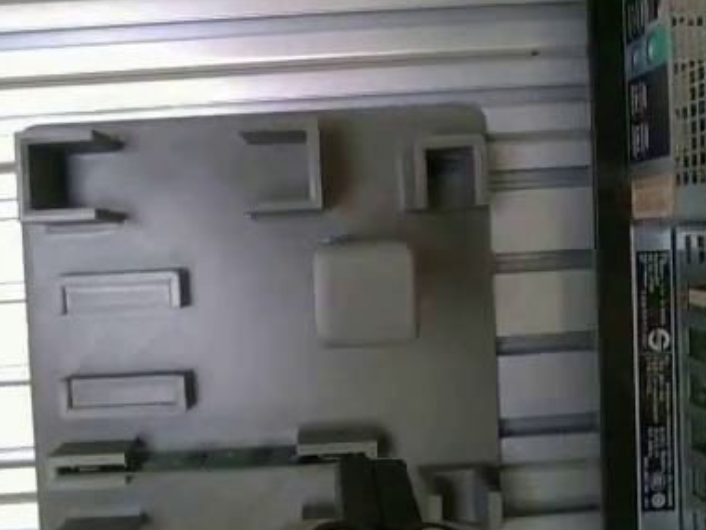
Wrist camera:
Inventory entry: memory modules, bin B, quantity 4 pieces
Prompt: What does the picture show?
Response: It shows a grey fixture board with raised holders on a ridged metal surface, with electronic equipment at the right.

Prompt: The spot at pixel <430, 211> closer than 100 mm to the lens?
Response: no

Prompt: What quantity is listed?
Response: The listed quantity is 4 pieces.

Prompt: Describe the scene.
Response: A grey board with raised holders and a rounded square block lies on a ridged metal surface. A thin green circuit board sits between two of the holders, near a dark gripper at the bottom edge. Electronic equipment with printed labels and vents is partly visible on the right.

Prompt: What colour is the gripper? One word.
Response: Black

